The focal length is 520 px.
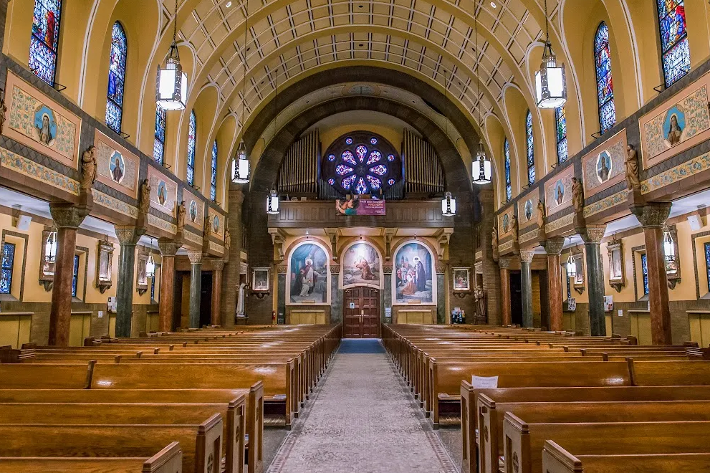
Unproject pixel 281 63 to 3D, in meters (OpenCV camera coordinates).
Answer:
(-2.96, -7.03, 20.75)

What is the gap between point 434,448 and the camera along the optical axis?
5.74 meters

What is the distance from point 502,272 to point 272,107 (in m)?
12.3

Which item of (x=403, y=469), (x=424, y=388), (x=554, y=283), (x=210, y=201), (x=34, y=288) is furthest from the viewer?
(x=210, y=201)

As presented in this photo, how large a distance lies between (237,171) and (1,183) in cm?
701

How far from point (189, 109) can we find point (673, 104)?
13.4m

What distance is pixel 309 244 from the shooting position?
25.9 meters

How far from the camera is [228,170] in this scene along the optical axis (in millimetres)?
21703

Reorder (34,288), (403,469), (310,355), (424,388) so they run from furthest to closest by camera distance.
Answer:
(34,288)
(310,355)
(424,388)
(403,469)

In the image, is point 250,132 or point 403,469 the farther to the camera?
point 250,132

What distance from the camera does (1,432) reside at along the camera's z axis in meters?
3.15

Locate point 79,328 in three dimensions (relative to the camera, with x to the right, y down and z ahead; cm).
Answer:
(-772, 257, 1469)

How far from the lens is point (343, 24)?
19343 millimetres

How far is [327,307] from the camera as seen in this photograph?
25394mm

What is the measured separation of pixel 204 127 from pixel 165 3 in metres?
6.32

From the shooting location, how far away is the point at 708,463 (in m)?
2.39

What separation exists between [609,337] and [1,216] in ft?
44.8

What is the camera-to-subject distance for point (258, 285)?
81.4 ft

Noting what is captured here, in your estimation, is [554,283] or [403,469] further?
[554,283]

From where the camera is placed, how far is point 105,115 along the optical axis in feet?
39.3

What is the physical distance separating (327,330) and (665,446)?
568 inches

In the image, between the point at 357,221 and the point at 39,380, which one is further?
the point at 357,221

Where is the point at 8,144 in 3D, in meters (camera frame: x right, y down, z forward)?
(-5.50, -1.47, 8.23)
